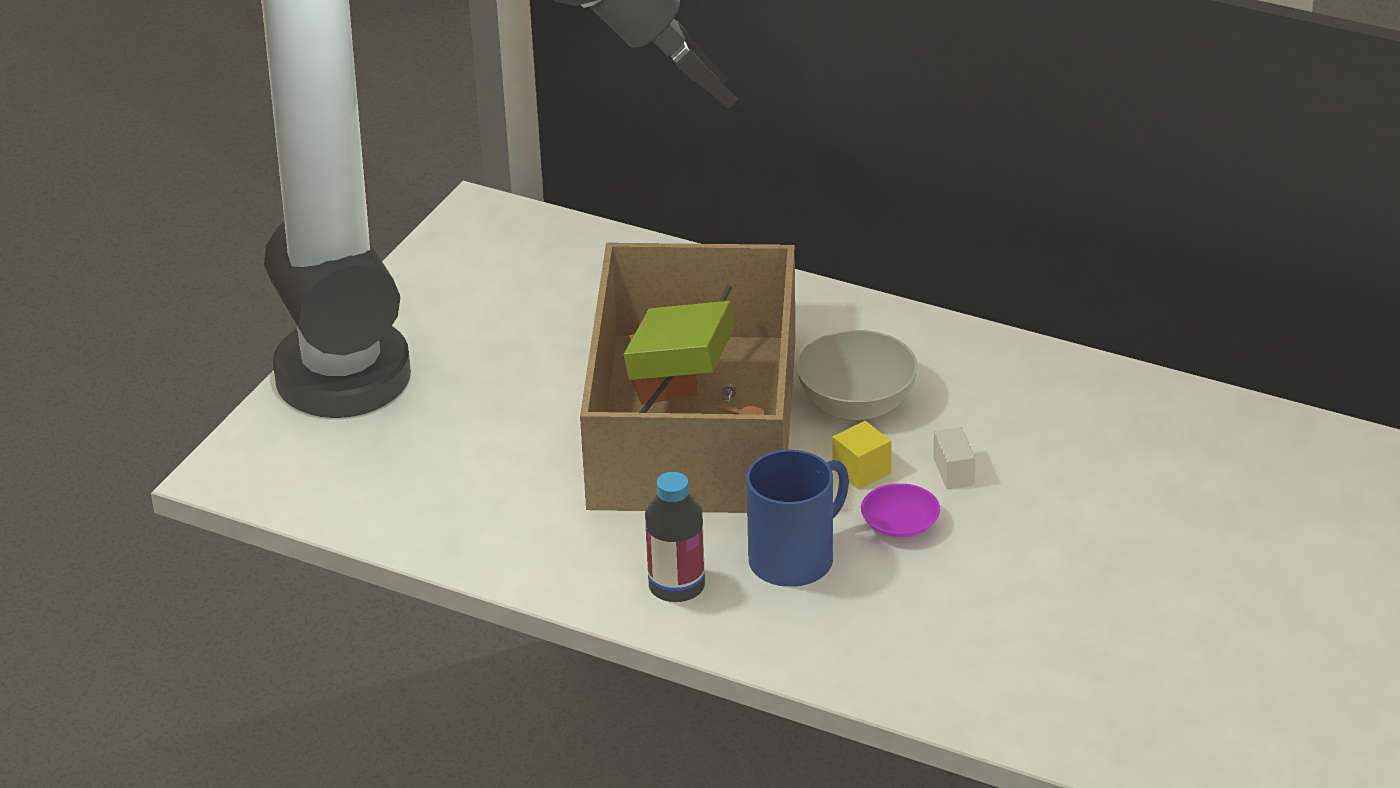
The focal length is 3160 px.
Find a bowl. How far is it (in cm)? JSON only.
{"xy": [857, 373], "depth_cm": 333.8}
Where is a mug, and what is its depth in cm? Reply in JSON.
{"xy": [792, 516], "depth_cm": 302.7}
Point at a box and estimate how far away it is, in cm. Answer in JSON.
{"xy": [679, 340], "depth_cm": 320.1}
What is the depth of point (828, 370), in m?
3.332
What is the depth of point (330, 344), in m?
3.262
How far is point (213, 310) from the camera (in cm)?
498.2
